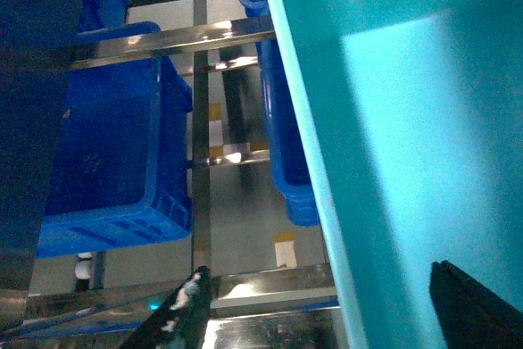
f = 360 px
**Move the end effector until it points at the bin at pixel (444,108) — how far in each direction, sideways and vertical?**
Right by 76 mm / up by 12 mm

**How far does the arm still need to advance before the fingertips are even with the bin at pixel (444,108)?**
117 mm

